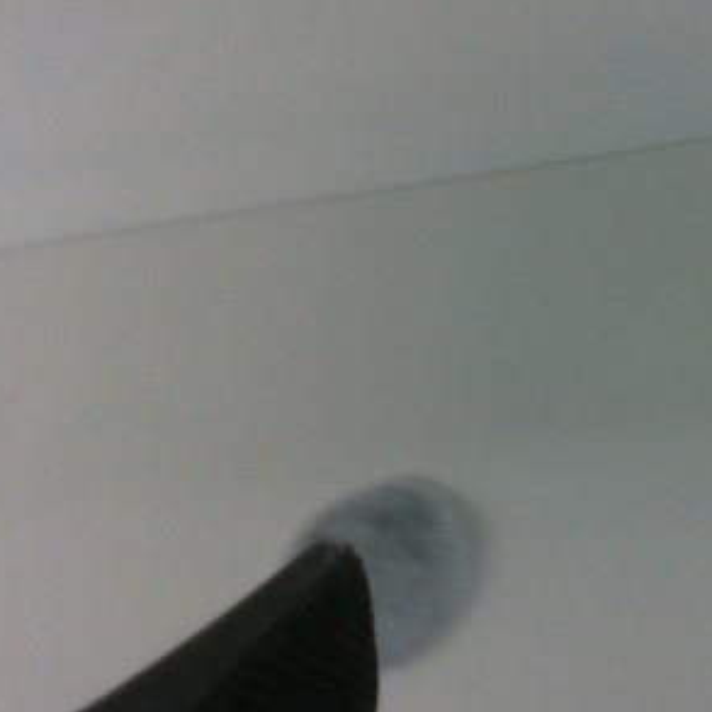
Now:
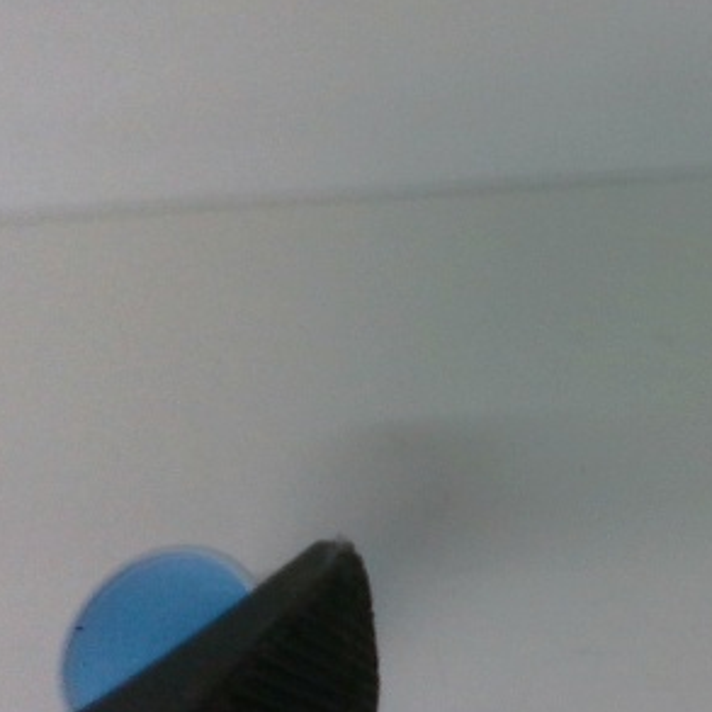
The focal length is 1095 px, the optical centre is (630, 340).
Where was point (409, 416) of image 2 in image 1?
[508, 350]
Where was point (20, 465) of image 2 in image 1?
[169, 418]
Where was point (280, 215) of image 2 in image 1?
[393, 203]
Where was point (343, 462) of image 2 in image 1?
[450, 392]
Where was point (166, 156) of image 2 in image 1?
[294, 147]
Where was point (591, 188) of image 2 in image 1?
[668, 153]
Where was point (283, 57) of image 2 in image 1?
[390, 32]
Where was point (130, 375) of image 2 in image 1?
[263, 340]
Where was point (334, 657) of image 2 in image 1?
on the gripper
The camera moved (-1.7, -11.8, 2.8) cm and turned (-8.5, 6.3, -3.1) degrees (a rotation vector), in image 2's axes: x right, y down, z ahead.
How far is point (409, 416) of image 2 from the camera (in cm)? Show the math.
Same point in image 1: (508, 350)
Lens distortion: small
With the camera's turn undone = (508, 350) rotated by (8.5, -6.3, 3.1) degrees = (386, 175)
Parallax in y = 175 - 416 = -241 px
Pixels from centre = 175 - 340 = -165 px
Depth = (focal length * move down - pixels from centre * move ahead) / parallax = (1095 * (-11.8) - (-165) * 2.8) / (-241) = (-12921 - (-462)) / (-241) = -12459 / (-241) = 51.7 cm
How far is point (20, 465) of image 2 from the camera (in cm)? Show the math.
Same point in image 1: (169, 418)
Lens distortion: small
With the camera's turn undone = (169, 418) rotated by (8.5, -6.3, 3.1) degrees = (19, 225)
Parallax in y = 225 - 465 = -240 px
Pixels from centre = 225 - 340 = -115 px
Depth = (focal length * move down - pixels from centre * move ahead) / parallax = (1095 * (-11.8) - (-115) * 2.8) / (-240) = (-12921 - (-322)) / (-240) = -12599 / (-240) = 52.5 cm
